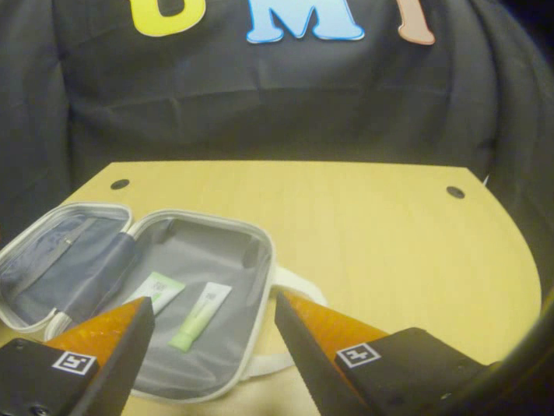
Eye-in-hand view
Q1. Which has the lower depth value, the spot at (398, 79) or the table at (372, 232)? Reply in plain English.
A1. Of the two, the spot at (398, 79) and the table at (372, 232), the one nearest the camera is the table at (372, 232).

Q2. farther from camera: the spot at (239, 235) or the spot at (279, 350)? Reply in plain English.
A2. Comparing the spot at (279, 350) and the spot at (239, 235), the more distant object is the spot at (239, 235).

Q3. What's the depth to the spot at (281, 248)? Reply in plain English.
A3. From the viewpoint of this photo, the spot at (281, 248) is 15.6 inches away.

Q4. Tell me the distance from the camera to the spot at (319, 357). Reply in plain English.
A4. In this image, the depth of the spot at (319, 357) is roughly 3.3 inches.

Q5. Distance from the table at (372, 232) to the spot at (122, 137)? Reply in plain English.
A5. The distance from the spot at (122, 137) to the table at (372, 232) is 34.1 inches.

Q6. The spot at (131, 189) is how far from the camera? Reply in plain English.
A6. In camera coordinates, the spot at (131, 189) has a depth of 21.4 inches.

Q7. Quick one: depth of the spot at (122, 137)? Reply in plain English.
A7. Seen from the camera, the spot at (122, 137) lies at a depth of 29.3 inches.

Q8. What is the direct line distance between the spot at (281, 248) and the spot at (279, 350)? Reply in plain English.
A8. The estimated distance from the spot at (279, 350) to the spot at (281, 248) is 7.3 inches.

